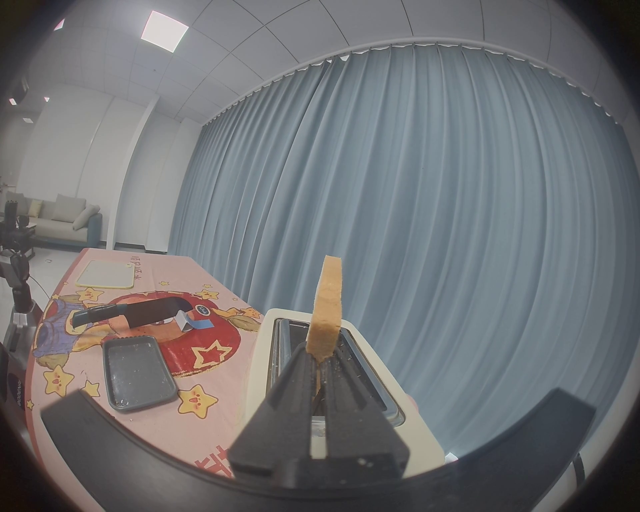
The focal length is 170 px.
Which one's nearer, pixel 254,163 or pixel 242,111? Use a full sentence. In this photo, of pixel 254,163 and pixel 242,111, the one closer to the camera is pixel 254,163.
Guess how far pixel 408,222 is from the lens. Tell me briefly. The distance from the camera to pixel 408,222 is 77.3 centimeters.
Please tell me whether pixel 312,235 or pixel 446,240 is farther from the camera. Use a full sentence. Between pixel 312,235 and pixel 446,240, the more distant from the lens is pixel 312,235.
